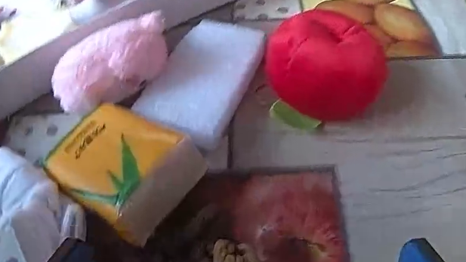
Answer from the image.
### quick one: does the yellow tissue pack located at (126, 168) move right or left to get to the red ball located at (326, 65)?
right

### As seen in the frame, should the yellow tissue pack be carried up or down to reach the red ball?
up

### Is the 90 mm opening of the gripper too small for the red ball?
no

